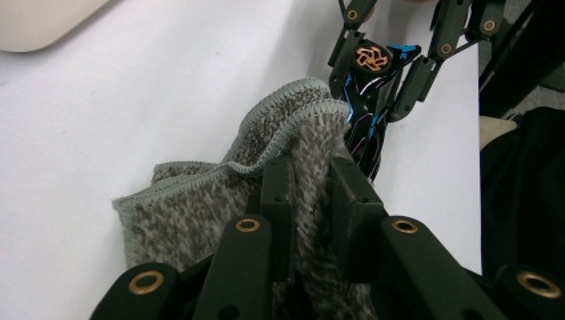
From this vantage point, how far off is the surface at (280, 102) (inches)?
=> 4.8 inches
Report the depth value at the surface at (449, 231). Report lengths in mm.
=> 186 millimetres
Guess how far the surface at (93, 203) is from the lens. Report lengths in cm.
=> 17.2 centimetres
